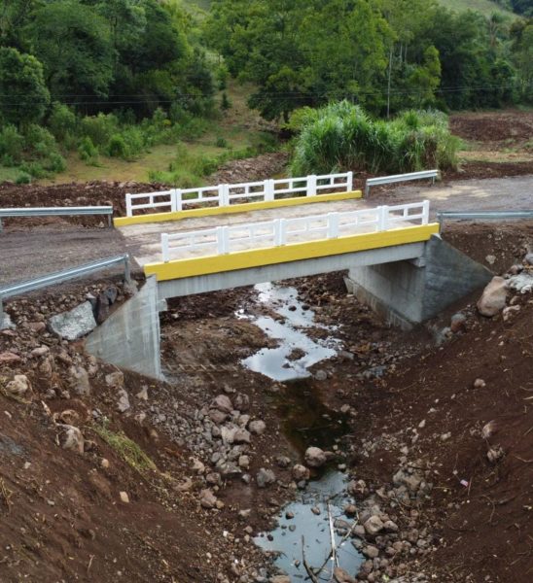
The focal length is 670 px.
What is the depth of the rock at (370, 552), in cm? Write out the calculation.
Edge pixels: (362, 551), (379, 551)
True size ≈ 29.2 cm
Apparent size = 379 − 362 = 17 px
Distance = focal length × true size / apparent size = 670 × 29.2 / 17 = 1150.8 cm
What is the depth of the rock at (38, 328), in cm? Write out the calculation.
Edge pixels: (29, 327), (46, 327)
True size ≈ 33.0 cm
Apparent size = 46 − 29 = 17 px
Distance = focal length × true size / apparent size = 670 × 33.0 / 17 = 1300.6 cm
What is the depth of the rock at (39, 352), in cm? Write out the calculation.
Edge pixels: (30, 355), (49, 349)
True size ≈ 37.5 cm
Apparent size = √((49 − 30)² + (355 − 349)²) = 20 px
Distance = focal length × true size / apparent size = 670 × 37.5 / 20 = 1256.2 cm
